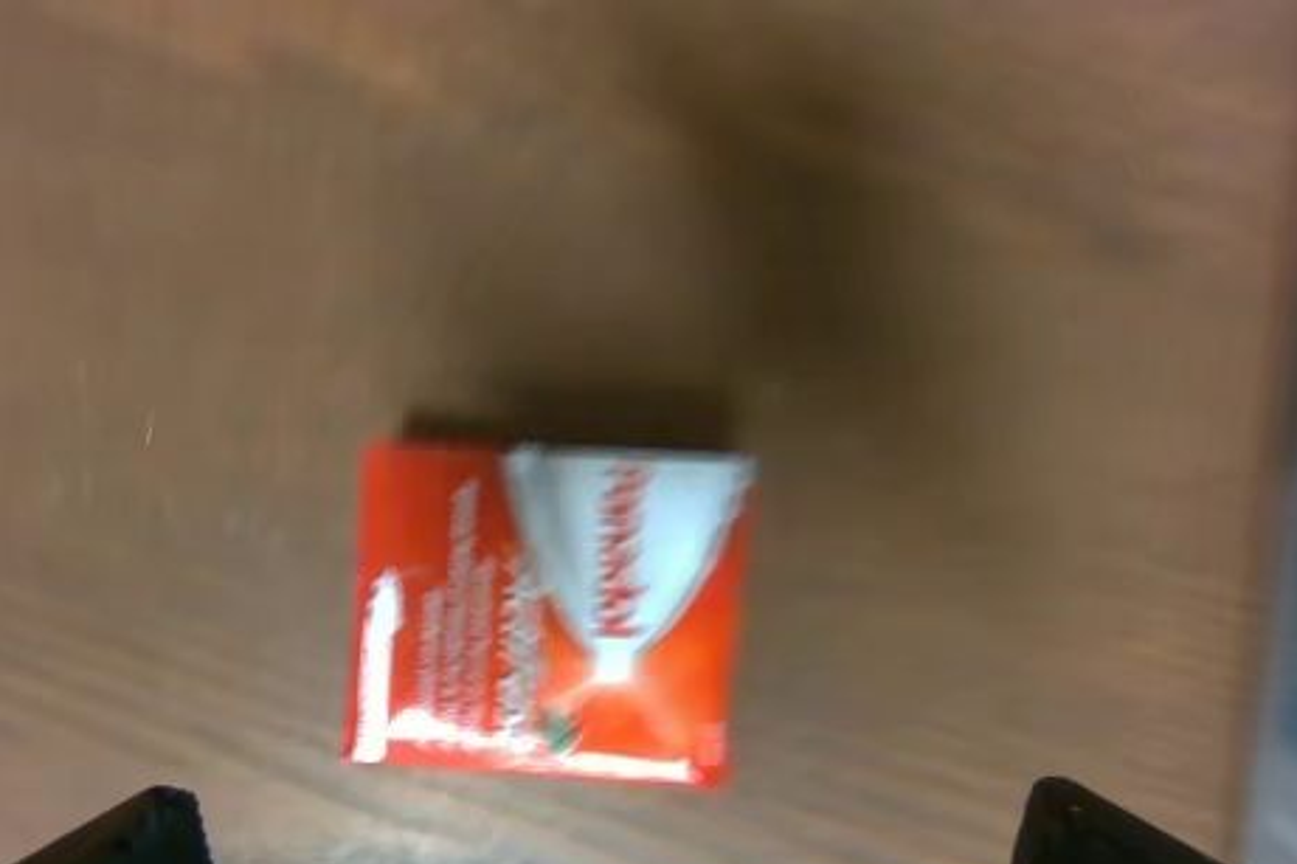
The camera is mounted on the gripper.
the red box @ (547, 553)_width - 3.3 in
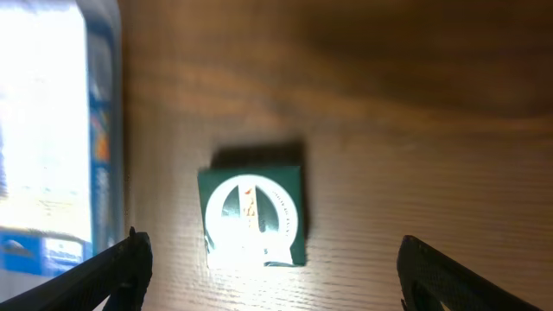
the green box @ (251, 197)_width - 2.5 in
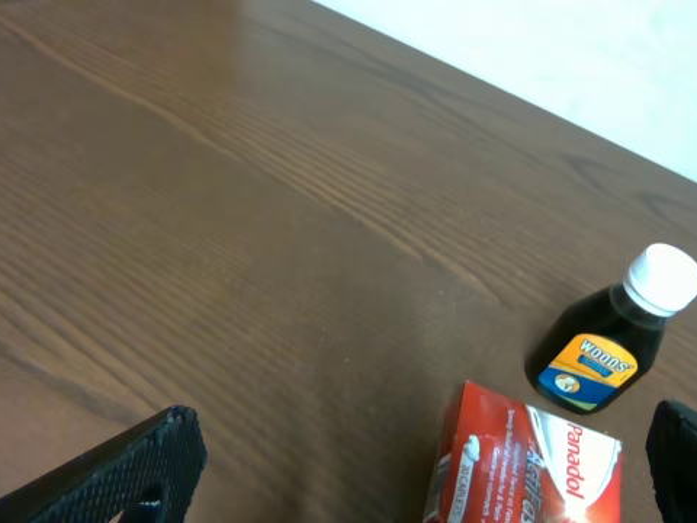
the bottle @ (593, 356)_width - 1.8 in
